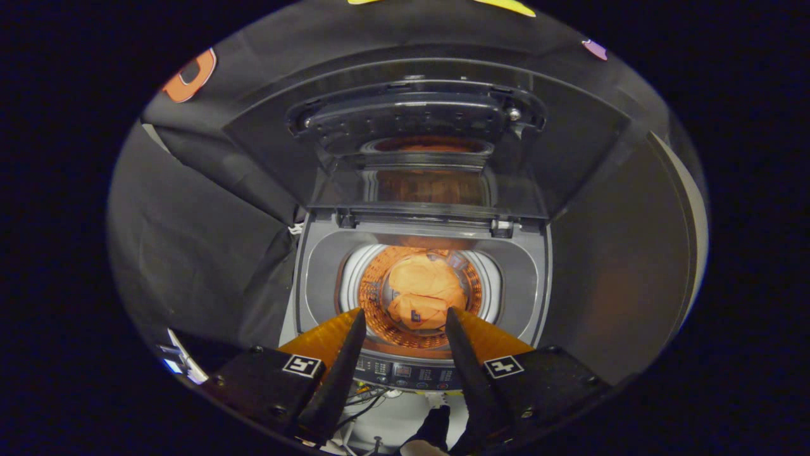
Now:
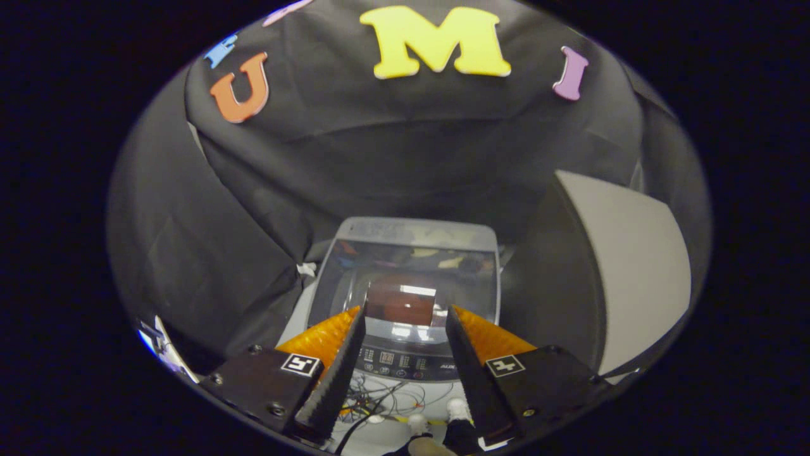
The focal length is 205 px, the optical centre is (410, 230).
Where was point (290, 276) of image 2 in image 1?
[284, 241]
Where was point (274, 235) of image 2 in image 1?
[256, 201]
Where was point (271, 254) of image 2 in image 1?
[257, 224]
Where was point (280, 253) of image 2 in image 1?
[267, 219]
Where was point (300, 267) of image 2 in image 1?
[292, 229]
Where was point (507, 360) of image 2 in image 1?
on the gripper
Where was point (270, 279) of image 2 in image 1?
[262, 250]
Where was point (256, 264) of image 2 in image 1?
[243, 238]
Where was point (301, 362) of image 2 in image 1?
on the gripper
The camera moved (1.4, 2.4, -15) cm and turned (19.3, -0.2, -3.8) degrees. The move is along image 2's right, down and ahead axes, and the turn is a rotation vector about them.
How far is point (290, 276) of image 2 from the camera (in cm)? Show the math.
Match in image 1: (284, 241)
Lens distortion: too large to triangulate
Depth by eye ≈ 106.1 cm
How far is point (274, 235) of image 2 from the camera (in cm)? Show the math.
Match in image 1: (256, 201)
Lens distortion: too large to triangulate
Depth by eye ≈ 89.4 cm
